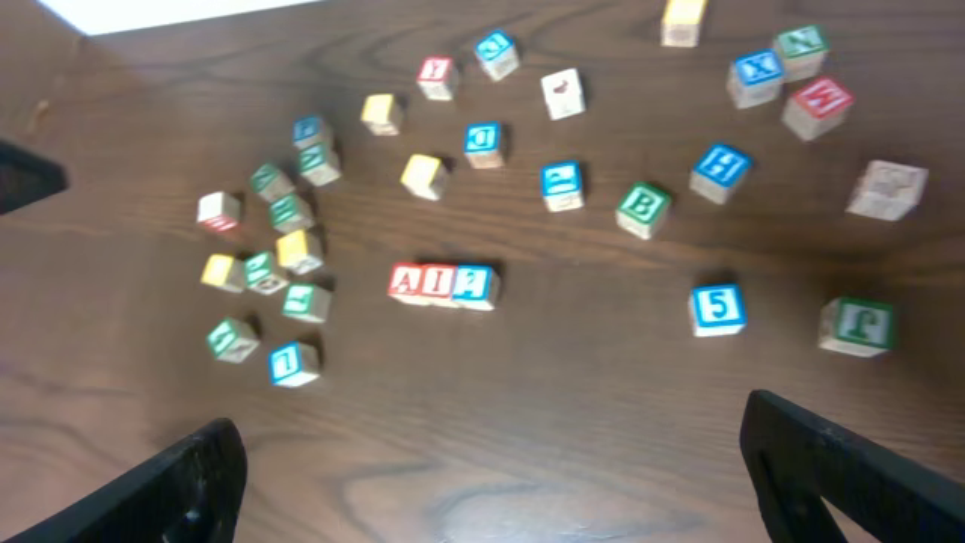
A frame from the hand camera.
Q: Side offset from my fingertips to the blue-lettered block @ (721, 168) in millimeters? Just the number. Count right as positive.
A: 185
Q: Side offset from my fingertips to the plain engraved block @ (232, 338) in millimeters? Just the number. Use signs: + is right.
A: -237
Q: Side offset from my fingertips to the green cube @ (644, 205) in millimeters? Just the number. Use signs: + is right.
A: 128
Q: how much further forward from the gripper tips to the green cube @ (644, 205)
Use millimeters. Just the number.
A: 297
Q: How far ahead of the fingertips is the blue-lettered block @ (721, 168), measured along the gripper's pointing direction in millimeters? Just the number.
A: 301
Q: After a 200 mm push forward along its pointing axis, is the end effector still shy of the plain engraved block @ (232, 338)?
A: yes
